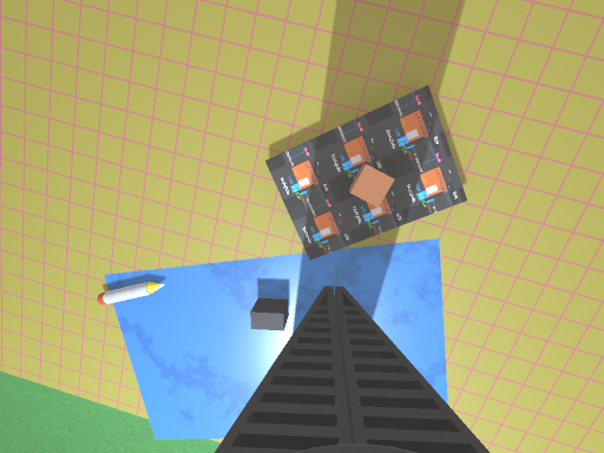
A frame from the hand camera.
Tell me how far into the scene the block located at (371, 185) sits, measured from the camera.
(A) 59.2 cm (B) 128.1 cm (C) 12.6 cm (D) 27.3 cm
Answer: (D)
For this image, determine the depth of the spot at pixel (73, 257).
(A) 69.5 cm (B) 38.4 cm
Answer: (B)
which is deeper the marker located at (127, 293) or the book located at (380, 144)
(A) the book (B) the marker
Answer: (B)
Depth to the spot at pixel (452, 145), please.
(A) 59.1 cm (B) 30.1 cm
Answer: (B)
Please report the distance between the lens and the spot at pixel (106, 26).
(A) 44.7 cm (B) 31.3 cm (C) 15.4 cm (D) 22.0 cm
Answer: (B)
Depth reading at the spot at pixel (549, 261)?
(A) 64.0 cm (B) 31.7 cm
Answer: (B)
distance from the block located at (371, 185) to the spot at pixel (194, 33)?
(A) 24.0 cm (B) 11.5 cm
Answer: (A)
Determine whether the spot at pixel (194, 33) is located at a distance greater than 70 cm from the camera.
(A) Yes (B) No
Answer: (B)
